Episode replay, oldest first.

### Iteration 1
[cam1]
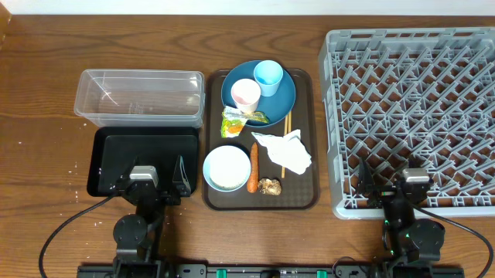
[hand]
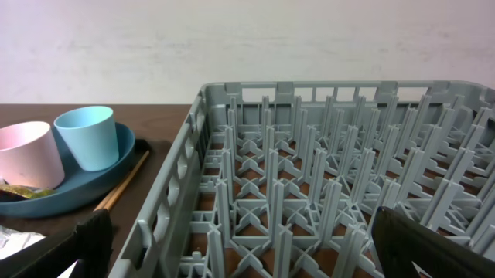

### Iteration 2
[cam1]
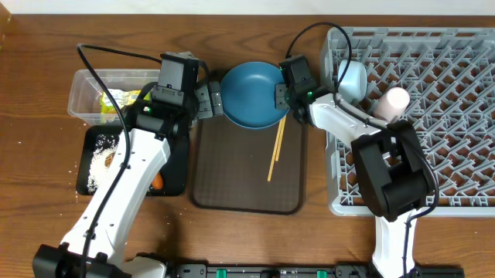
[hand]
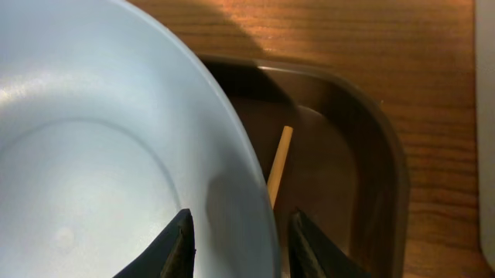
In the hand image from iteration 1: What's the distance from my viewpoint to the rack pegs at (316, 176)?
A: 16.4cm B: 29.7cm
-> B
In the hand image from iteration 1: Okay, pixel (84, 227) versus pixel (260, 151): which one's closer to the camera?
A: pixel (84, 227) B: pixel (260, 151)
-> A
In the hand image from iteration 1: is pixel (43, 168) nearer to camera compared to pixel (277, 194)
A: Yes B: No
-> B
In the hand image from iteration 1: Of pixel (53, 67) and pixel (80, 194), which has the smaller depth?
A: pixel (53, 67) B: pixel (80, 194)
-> B
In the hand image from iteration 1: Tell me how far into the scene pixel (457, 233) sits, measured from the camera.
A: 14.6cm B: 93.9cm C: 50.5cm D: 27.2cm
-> D
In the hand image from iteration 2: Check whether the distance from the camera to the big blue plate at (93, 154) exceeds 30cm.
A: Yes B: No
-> B
